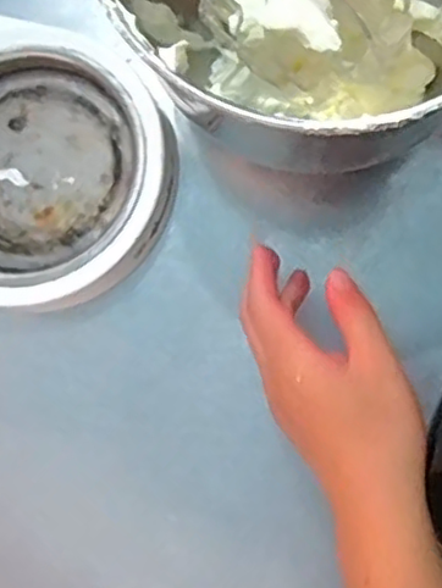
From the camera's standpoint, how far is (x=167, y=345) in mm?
539

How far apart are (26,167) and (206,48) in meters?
0.153

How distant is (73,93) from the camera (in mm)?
538

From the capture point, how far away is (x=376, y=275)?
0.527 m

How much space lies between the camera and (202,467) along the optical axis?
54.4 cm

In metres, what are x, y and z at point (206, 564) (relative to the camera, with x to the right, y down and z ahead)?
(-0.007, 0.172, 0.541)

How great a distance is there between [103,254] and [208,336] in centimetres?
9.1

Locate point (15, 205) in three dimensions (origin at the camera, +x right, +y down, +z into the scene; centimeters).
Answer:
(-14.2, -6.3, 53.9)

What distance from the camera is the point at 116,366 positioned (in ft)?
1.792

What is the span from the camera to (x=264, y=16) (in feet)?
1.245

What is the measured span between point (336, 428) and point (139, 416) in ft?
0.713

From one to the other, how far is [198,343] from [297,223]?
0.106 m

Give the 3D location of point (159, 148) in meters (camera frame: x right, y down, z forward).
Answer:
(-0.042, -0.100, 0.512)

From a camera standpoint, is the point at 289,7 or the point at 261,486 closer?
the point at 289,7

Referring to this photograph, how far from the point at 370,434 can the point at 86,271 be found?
23.3 cm

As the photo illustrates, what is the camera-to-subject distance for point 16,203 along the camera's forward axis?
0.539 m

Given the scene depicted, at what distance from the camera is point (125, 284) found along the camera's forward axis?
0.538 metres

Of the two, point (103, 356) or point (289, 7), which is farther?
point (103, 356)

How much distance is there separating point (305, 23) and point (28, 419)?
334mm

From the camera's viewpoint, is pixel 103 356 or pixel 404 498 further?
pixel 103 356

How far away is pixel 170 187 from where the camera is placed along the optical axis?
52.2cm
